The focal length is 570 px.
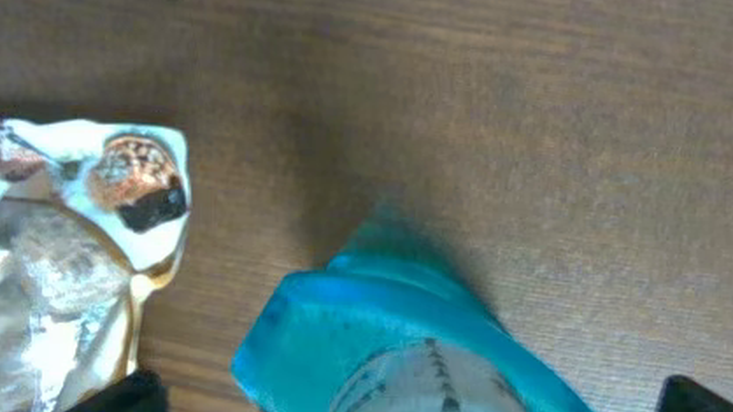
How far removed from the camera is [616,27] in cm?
23.1

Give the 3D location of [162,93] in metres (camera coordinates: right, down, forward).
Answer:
(-0.085, -0.047, 0.245)

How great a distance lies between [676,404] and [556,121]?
16.6 centimetres

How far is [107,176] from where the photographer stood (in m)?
0.217

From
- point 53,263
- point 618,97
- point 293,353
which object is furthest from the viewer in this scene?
point 618,97

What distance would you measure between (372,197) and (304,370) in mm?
114

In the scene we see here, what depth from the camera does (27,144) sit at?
226mm

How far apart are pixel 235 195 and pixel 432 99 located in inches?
3.58

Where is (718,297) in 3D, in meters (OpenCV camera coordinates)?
(0.145, 0.038, 0.224)

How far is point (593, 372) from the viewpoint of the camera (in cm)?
22.7

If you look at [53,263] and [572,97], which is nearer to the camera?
[53,263]

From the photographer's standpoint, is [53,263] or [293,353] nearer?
[293,353]

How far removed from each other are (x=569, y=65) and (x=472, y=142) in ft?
0.172

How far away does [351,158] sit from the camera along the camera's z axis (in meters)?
0.238

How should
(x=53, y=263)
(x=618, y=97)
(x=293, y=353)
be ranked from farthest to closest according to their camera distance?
1. (x=618, y=97)
2. (x=53, y=263)
3. (x=293, y=353)

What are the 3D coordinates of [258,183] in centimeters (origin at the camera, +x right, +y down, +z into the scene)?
(-4.4, -1.0, 24.0)

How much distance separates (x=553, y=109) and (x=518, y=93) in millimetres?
16

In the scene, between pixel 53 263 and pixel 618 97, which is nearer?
pixel 53 263

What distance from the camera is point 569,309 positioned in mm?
229

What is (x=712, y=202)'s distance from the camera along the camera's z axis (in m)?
0.225

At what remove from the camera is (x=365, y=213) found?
0.236m

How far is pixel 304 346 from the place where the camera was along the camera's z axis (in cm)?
13.3
